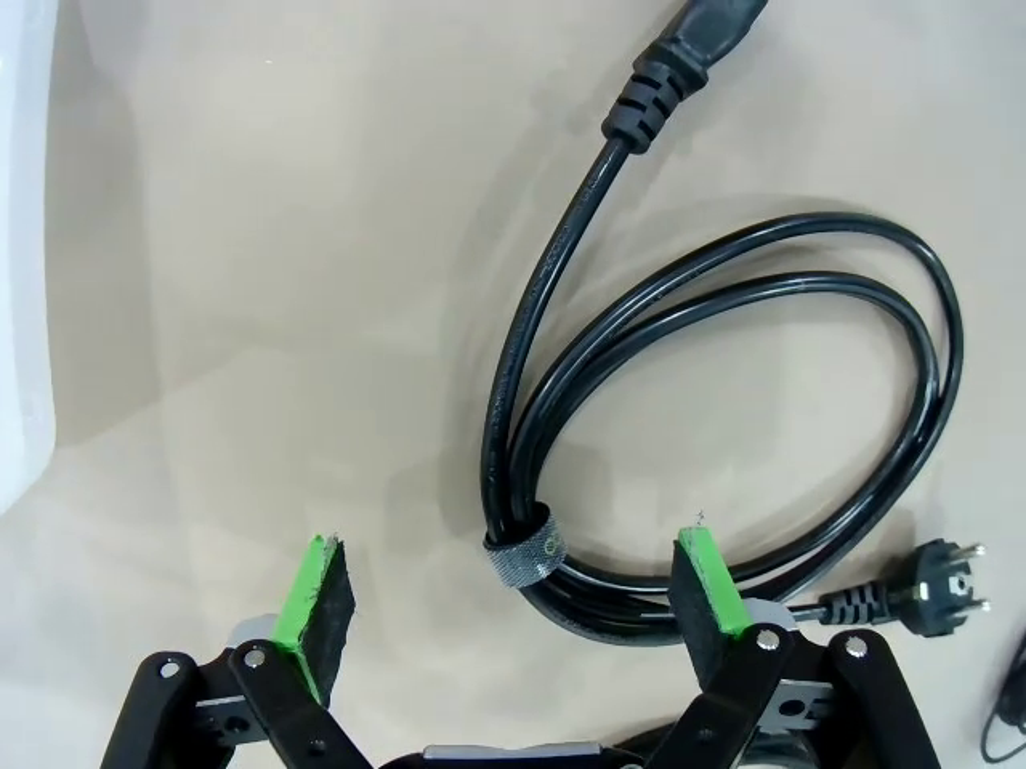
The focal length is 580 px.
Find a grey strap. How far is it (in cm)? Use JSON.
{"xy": [526, 558], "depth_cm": 14.4}
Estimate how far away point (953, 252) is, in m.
0.15
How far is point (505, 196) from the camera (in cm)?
13.8
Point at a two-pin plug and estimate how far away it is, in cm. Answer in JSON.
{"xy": [945, 585], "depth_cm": 15.3}
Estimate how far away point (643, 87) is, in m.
0.12
